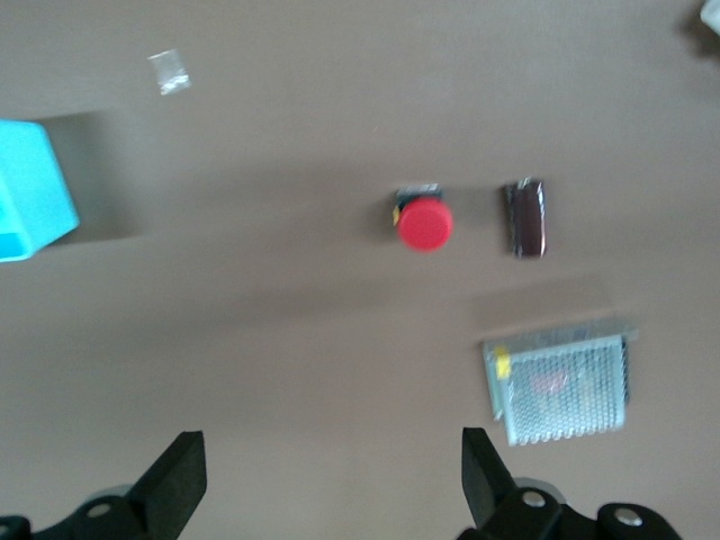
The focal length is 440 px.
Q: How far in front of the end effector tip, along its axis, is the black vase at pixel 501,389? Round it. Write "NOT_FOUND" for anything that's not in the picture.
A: NOT_FOUND
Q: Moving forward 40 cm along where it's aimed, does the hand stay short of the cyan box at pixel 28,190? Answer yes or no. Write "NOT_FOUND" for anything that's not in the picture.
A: no
